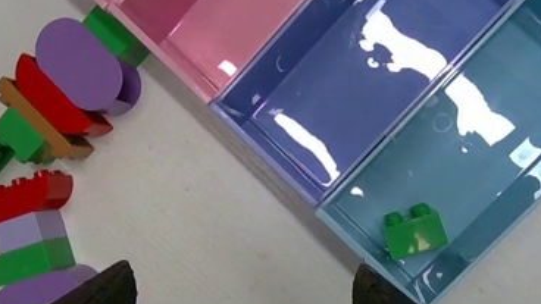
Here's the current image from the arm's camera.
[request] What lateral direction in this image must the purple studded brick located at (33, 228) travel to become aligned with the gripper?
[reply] right
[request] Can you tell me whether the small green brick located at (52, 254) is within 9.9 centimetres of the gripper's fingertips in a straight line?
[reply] no
